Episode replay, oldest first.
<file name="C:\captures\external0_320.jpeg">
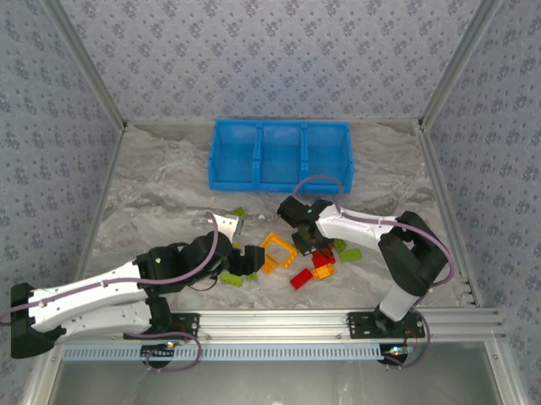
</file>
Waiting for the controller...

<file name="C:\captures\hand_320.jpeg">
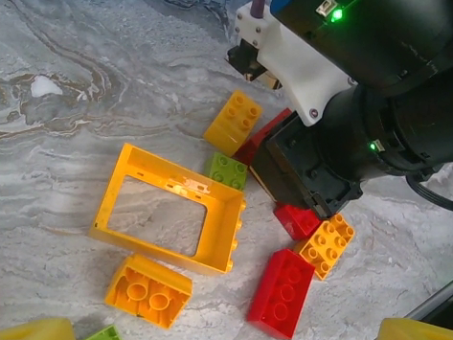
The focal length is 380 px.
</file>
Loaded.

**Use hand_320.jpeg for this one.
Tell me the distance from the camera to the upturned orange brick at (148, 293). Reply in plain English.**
The upturned orange brick at (148, 293) sits 0.245 metres from the camera.

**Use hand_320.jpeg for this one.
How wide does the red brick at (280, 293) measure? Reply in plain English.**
The estimated width of the red brick at (280, 293) is 0.038 metres.

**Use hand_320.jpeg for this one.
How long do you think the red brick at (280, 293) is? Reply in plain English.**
The true length of the red brick at (280, 293), not its pixel size, is 0.067 metres.

